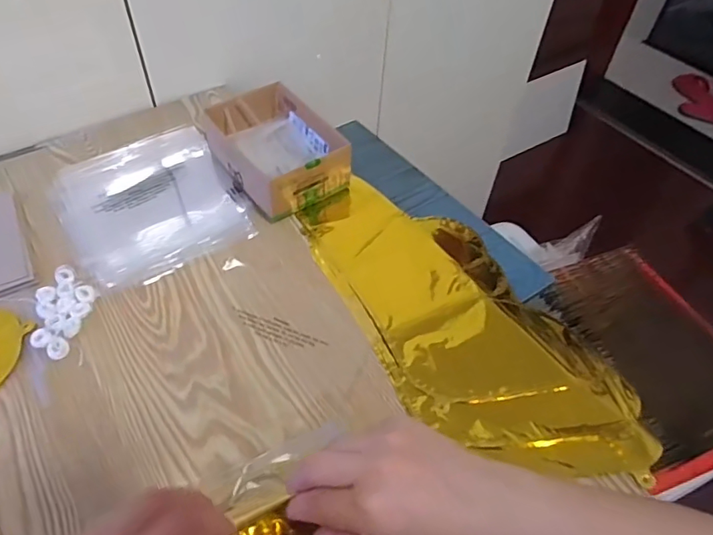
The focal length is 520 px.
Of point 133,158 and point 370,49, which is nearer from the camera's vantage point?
point 133,158

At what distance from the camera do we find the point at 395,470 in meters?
0.281

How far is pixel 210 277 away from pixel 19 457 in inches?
10.11

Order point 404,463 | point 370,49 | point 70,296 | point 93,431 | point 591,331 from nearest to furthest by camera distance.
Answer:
point 404,463
point 93,431
point 70,296
point 591,331
point 370,49

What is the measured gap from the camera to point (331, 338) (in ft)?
1.793

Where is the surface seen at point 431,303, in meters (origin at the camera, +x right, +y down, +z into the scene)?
(0.081, 0.040, 0.574)

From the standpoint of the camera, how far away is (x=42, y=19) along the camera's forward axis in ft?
2.271

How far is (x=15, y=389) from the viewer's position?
0.481 meters

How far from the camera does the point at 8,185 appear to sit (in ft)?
2.215

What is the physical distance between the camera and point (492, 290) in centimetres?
63.0

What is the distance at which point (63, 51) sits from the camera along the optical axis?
0.731m

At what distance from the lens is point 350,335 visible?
0.550 m

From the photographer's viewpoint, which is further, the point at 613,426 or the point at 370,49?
the point at 370,49

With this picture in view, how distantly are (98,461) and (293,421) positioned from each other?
18.0 cm

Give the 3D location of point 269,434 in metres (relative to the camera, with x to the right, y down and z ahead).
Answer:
(-0.082, 0.156, 0.474)

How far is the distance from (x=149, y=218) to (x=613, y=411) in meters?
0.568

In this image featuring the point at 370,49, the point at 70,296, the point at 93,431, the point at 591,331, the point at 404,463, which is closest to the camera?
the point at 404,463

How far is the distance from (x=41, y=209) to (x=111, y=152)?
0.137 meters

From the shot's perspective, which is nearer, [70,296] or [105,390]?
[105,390]

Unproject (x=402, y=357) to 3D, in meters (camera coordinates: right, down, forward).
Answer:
(0.046, 0.093, 0.535)

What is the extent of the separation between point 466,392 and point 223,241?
12.99 inches

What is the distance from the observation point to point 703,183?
7.098 ft

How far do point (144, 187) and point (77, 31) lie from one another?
0.262 metres
